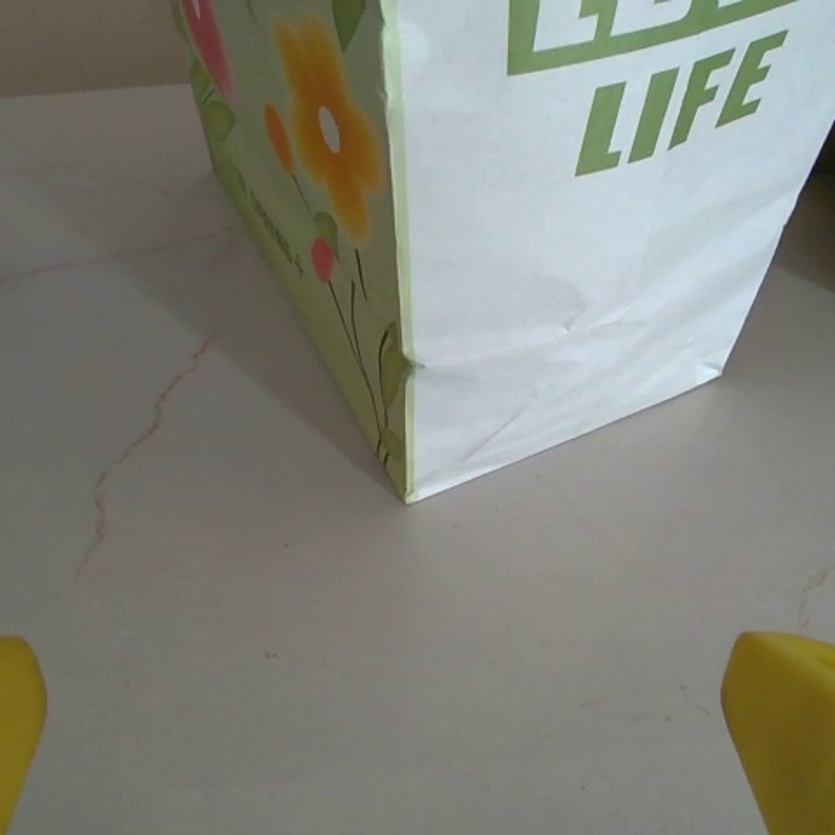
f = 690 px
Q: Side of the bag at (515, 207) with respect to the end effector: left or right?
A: right
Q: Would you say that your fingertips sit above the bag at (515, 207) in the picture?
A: no
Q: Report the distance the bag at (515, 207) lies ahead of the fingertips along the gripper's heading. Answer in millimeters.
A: 62 millimeters
